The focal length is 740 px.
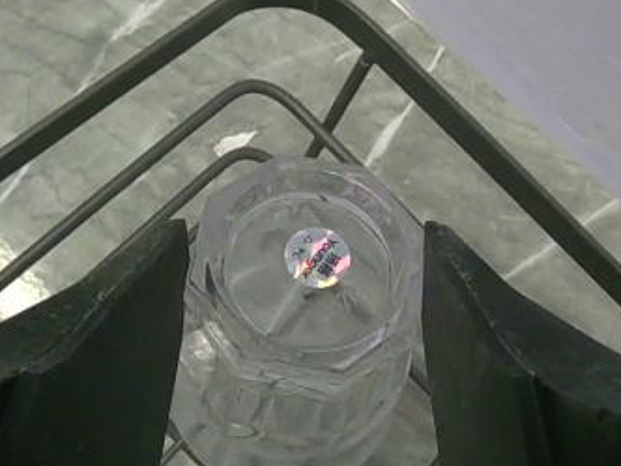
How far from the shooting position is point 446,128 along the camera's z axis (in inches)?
10.80

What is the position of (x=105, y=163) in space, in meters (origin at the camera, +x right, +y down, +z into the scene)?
(-0.069, -0.024, 0.250)

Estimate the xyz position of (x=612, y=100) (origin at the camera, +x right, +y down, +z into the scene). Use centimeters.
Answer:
(11.3, -4.9, 26.8)

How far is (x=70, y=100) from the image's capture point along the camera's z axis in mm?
252

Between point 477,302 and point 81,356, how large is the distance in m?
0.051

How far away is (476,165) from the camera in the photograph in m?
0.280

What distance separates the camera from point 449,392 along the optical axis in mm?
103

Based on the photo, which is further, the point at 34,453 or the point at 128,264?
the point at 128,264

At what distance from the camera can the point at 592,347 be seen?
0.086 m

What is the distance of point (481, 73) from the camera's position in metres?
0.288

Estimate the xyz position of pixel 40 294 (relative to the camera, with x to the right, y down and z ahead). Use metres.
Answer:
(-0.085, 0.019, 0.238)

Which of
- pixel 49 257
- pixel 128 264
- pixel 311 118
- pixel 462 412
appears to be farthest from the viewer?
pixel 311 118

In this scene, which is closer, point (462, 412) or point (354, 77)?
point (462, 412)

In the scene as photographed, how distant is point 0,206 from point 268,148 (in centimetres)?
9.1

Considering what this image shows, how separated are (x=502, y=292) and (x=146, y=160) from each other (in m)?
0.173

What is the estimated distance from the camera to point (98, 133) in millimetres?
252

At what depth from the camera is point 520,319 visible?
95 mm

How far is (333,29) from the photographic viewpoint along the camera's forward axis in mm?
278

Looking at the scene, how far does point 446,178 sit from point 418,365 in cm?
6.9

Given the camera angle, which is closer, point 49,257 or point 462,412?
point 462,412

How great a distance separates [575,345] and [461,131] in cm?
19.7

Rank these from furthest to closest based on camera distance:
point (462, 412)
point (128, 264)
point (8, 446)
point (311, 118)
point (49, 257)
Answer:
point (311, 118)
point (49, 257)
point (128, 264)
point (462, 412)
point (8, 446)
